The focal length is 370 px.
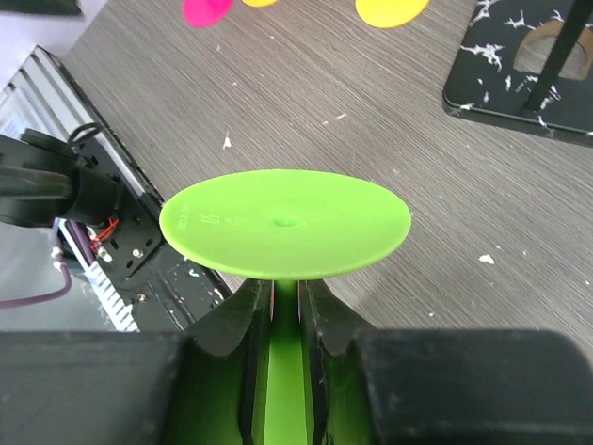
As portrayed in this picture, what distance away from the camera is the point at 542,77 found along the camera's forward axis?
0.818ft

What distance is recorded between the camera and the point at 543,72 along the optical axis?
24.4 centimetres

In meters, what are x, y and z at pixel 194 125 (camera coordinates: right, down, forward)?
(-0.119, -0.112, 0.428)

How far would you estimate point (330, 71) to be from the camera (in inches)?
14.85

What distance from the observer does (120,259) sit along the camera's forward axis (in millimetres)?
421

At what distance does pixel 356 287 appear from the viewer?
1.087ft

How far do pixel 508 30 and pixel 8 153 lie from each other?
0.432 m

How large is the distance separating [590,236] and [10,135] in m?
0.724

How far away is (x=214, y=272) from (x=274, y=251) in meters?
0.309

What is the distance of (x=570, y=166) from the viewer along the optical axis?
29.0 centimetres

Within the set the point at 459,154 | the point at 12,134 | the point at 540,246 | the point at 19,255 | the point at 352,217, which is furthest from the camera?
the point at 12,134

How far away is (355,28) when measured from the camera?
37.6 centimetres

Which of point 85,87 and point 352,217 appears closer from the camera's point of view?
point 352,217

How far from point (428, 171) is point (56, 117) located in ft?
1.664

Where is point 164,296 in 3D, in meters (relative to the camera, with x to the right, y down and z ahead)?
(-0.145, 0.081, 0.400)

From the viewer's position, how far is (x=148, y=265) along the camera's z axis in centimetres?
41.3

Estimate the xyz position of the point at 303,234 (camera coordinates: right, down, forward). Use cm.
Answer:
(0.2, 0.4, 10.6)

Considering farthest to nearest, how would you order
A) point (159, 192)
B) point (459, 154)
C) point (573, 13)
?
point (159, 192) → point (459, 154) → point (573, 13)

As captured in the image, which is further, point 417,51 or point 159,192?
point 159,192

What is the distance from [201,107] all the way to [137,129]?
0.311 ft

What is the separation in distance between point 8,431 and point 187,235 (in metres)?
0.073

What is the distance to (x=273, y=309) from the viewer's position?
117 millimetres

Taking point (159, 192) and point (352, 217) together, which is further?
point (159, 192)
